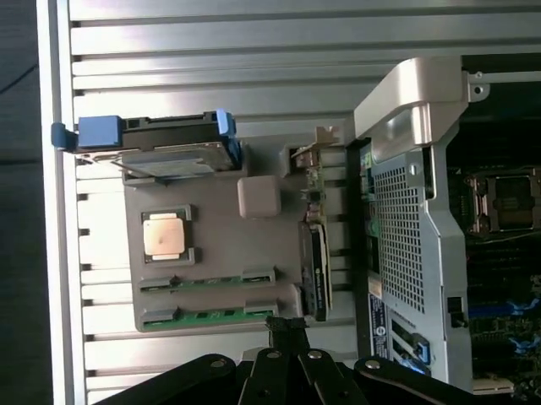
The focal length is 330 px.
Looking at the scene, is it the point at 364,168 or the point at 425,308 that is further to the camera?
the point at 364,168

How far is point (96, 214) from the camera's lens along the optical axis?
37.6 centimetres

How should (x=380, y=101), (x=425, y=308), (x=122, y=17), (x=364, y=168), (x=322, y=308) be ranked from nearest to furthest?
(x=425, y=308) < (x=380, y=101) < (x=322, y=308) < (x=364, y=168) < (x=122, y=17)

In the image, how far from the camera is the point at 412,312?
10.20 inches

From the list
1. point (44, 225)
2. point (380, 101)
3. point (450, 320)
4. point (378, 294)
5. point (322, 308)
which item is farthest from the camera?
point (44, 225)

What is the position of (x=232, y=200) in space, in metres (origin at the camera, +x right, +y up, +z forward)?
(-0.042, 0.007, 0.373)

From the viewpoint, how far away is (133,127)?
0.736 feet

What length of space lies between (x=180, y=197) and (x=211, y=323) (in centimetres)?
14.2

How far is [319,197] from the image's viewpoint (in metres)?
0.304

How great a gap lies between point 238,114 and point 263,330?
248mm

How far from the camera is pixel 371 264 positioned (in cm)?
35.0

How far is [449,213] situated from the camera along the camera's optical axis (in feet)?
0.745

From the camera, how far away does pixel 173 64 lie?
383mm

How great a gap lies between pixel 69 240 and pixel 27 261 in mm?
1067

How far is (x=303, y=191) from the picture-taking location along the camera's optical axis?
1.104 ft

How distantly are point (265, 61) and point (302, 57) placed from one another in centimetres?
4.4

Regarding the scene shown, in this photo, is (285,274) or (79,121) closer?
(79,121)

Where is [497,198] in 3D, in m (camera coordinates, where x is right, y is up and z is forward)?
(0.253, 0.009, 0.366)

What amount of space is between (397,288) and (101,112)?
365mm

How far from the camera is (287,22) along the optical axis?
1.274 feet

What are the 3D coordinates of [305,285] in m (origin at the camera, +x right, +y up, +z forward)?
(0.036, -0.079, 0.333)

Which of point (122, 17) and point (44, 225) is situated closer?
point (122, 17)

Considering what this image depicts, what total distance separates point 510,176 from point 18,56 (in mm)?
1584
